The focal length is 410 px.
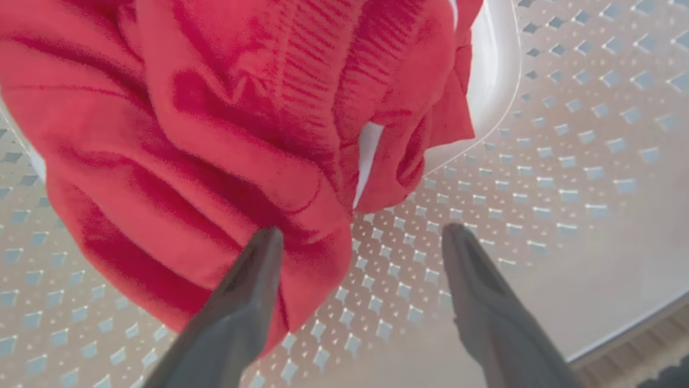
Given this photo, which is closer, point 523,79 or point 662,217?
point 662,217

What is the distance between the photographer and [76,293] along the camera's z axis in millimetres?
180

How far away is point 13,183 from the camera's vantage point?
0.601ft

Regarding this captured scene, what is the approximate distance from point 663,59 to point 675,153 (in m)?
0.039

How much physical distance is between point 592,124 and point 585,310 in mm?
96

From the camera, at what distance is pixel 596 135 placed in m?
0.178

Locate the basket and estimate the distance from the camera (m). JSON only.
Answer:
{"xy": [591, 133], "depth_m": 0.181}

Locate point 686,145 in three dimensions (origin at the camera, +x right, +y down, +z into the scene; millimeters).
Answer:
(125, -18, 142)

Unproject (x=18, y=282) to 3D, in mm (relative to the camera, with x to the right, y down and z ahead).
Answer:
(-127, 34, 165)

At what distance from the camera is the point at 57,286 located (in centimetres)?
17.6

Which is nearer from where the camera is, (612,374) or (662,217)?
(612,374)

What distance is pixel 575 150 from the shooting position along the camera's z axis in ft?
0.597

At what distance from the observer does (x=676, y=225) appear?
0.425 feet

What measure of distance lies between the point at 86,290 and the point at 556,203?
0.205 meters

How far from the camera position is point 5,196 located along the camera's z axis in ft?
0.582

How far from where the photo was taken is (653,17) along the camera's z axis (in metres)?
0.156

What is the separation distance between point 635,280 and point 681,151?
5.7 centimetres
